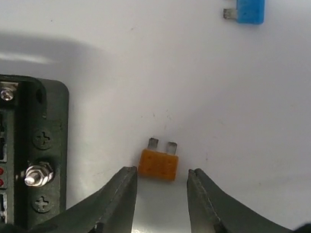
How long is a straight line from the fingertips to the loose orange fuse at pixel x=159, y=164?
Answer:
0.005 m
